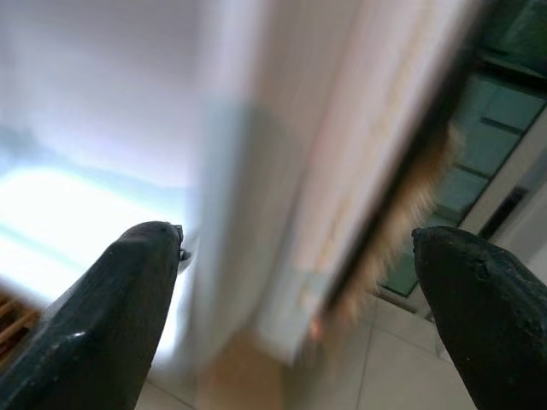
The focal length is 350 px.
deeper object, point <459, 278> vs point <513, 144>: Point <513, 144>.
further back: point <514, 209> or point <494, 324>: Point <514, 209>.
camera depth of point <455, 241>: 84 mm.
